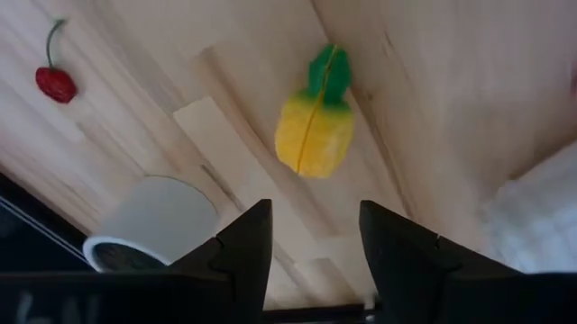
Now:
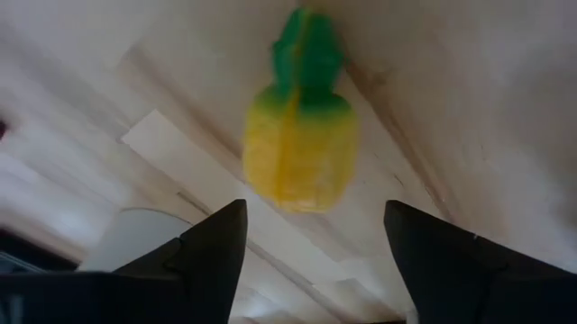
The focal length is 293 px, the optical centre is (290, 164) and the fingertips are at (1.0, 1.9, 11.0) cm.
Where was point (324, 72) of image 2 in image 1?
[340, 85]
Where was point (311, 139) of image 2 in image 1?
[327, 125]
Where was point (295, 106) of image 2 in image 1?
[320, 103]
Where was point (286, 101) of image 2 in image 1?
[314, 99]
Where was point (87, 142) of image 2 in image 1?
[140, 113]
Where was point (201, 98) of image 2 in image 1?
[247, 91]
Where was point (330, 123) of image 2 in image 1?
[338, 119]
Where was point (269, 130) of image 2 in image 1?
[300, 116]
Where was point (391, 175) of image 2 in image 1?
[369, 166]
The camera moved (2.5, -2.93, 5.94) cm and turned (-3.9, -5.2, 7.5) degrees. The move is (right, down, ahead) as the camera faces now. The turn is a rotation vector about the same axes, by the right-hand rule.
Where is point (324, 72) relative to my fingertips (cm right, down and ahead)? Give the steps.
Same point in image 1: (340, 85)
Lens distortion: small
Corrected for the turn = (340, 85) rotated by (3.9, 5.2, -7.5) degrees = (357, 54)
Disparity in x = 357 - 324 = 33 px
Pixels from centre = 357 - 290 = 67 px
Depth = (focal length · move right - pixels from centre · move ahead) / disparity = (293 · 2.5 - 67 · 5.94) / 33 = (732.5 - 397.98) / 33 = 334.52 / 33 = 10.1 cm
Right of the camera = (x - centre x) · depth / focal length = (324 - 290) · 10.1 / 293 = 1.2 cm
Down from the camera = (y - centre y) · depth / focal length = (72 - 164) · 10.1 / 293 = -3.2 cm
Offset = (right, down, depth) - fingertips = (1.2, -3.2, 10.1) - (1.0, 1.9, 11.0) = (0.2, -5.1, -0.9) cm
Would closing now pinch that exact spot? no
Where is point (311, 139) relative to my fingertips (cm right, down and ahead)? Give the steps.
Same point in image 1: (327, 125)
Lens distortion: small
Corrected for the turn = (327, 125) rotated by (3.9, 5.2, -7.5) degrees = (348, 97)
Disparity in y = 97 - 139 = -42 px
Pixels from centre = 97 - 164 = -67 px
Depth = (focal length · move down - pixels from centre · move ahead) / disparity = (293 · (-2.93) - (-67) · 5.94) / (-42) = (-858.49 - (-397.98)) / (-42) = -460.51 / (-42) = 11.0 cm
Right of the camera = (x - centre x) · depth / focal length = (311 - 290) · 11.0 / 293 = 0.8 cm
Down from the camera = (y - centre y) · depth / focal length = (139 - 164) · 11.0 / 293 = -0.9 cm
Offset = (right, down, depth) - fingertips = (0.8, -0.9, 11.0) - (1.0, 1.9, 11.0) = (-0.2, -2.8, 0.0) cm
Would closing now pinch that exact spot? no
